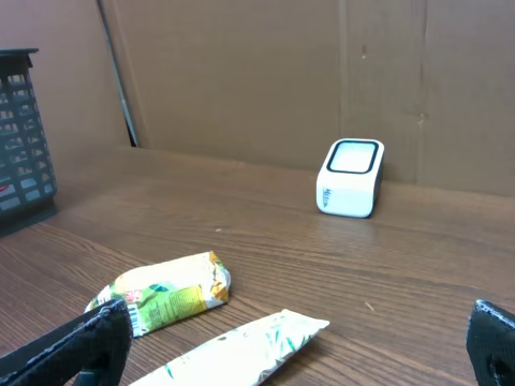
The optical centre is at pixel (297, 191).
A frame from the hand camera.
Input: Could you work out the 3D offset from the gripper's fingertips to the packet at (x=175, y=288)? Three numbers please, in m, along the camera axes: x forward, y left, z up.
Output: (0.253, 0.122, -0.063)
Input: Please report the offset of the white barcode scanner from the fingertips as a signed x, y, z triple in m along the camera axes x forward, y left, z up.
Output: (0.427, -0.078, 0.055)
